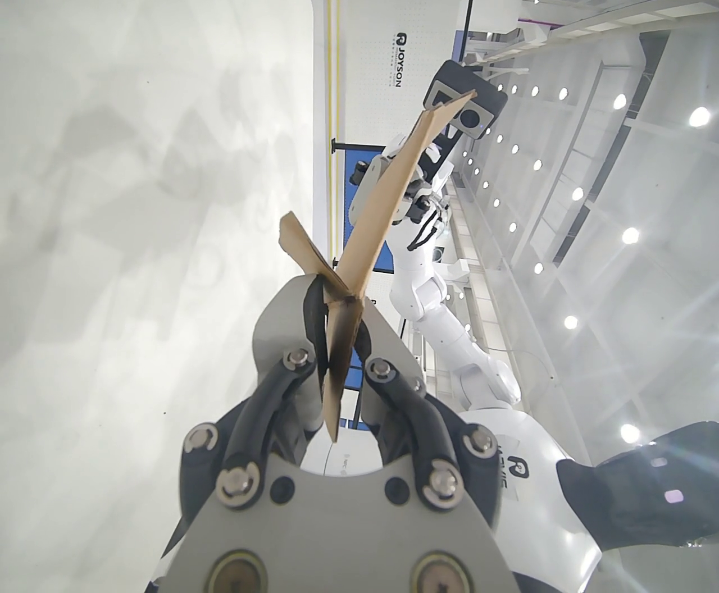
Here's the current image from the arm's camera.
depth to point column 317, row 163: 249.4 centimeters
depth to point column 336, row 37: 227.8 centimeters
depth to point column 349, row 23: 220.1 centimeters
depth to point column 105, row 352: 20.9 centimeters
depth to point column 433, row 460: 6.2 centimeters
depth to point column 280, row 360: 9.0 centimeters
